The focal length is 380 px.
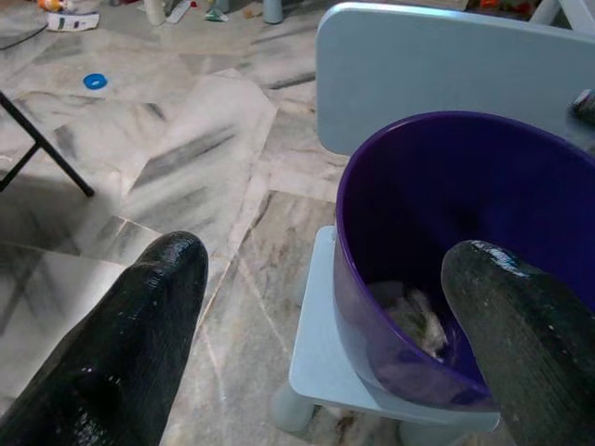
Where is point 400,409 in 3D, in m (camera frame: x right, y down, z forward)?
(0.141, 0.257, 0.515)

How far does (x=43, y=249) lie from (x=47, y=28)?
1.04 meters

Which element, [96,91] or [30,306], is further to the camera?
[96,91]

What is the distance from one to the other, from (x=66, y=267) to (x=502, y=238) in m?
0.94

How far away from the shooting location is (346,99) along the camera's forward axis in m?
0.48

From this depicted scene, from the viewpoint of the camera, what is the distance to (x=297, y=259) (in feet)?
3.12

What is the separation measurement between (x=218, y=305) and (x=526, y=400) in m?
0.85

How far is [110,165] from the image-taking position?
110.4 centimetres

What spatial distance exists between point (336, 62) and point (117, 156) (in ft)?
2.91

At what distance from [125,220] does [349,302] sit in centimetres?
85.1

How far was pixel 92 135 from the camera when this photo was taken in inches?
46.02

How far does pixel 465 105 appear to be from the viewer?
18.21 inches

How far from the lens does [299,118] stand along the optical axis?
124.6 cm

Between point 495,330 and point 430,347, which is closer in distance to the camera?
point 495,330

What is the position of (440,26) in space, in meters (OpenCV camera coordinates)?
(0.156, -0.215, 0.410)

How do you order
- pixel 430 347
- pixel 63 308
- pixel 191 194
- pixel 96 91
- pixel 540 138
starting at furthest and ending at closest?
pixel 96 91 → pixel 191 194 → pixel 63 308 → pixel 430 347 → pixel 540 138

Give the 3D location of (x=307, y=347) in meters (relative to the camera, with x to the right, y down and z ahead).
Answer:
(0.014, 0.183, 0.549)

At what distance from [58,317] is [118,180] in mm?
402

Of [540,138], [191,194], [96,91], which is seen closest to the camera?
[540,138]

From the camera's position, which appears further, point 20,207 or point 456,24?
point 20,207

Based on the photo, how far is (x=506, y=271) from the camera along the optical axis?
0.259 ft

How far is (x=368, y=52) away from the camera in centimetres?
44.1

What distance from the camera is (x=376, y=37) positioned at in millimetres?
428
